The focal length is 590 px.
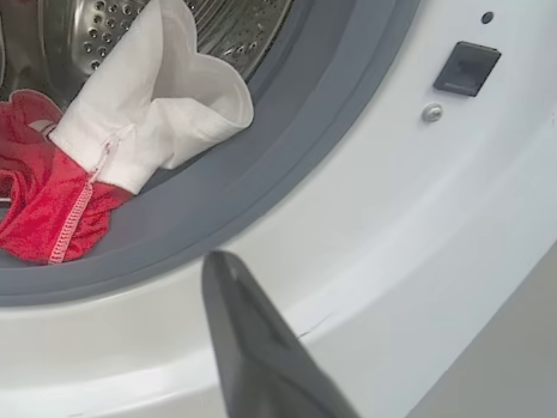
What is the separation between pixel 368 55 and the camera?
10.43 inches

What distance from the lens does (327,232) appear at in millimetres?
322

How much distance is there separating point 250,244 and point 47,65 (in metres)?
0.358

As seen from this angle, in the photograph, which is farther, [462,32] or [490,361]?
[490,361]

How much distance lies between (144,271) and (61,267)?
0.141ft

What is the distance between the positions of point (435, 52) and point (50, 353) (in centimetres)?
24.2

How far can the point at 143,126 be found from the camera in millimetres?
318

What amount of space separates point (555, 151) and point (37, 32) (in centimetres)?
43.8

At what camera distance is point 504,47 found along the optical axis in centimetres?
29.0

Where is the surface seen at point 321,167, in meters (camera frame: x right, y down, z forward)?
(0.019, -0.020, 0.298)

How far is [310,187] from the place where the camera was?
30.3 cm

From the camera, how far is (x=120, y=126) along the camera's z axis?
1.036 feet

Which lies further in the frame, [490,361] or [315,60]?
[490,361]

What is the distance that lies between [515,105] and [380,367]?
0.547 feet

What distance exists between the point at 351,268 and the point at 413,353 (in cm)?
8.2

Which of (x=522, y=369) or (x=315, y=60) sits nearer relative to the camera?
(x=315, y=60)

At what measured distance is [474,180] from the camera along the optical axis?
0.318m

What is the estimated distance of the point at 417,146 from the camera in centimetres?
30.7

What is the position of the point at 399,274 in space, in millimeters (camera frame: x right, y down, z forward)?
(60, 35, 334)

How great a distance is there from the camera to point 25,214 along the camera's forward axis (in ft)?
0.920

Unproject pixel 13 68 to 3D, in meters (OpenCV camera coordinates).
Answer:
(-0.258, -0.144, 0.542)
